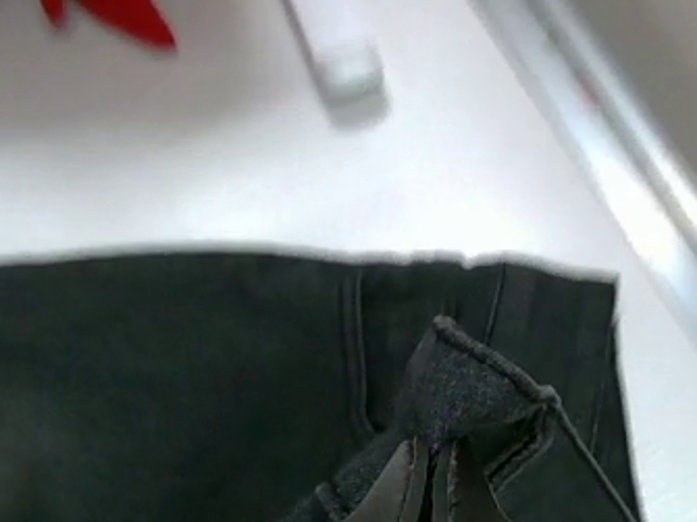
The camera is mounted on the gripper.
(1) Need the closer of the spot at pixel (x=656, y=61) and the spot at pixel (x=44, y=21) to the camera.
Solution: That's the spot at pixel (x=656, y=61).
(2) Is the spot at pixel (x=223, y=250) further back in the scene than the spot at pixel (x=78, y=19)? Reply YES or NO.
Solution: NO
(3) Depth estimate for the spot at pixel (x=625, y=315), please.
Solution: 35.2 cm or so.
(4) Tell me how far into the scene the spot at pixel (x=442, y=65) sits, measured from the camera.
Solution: About 41.3 cm from the camera.
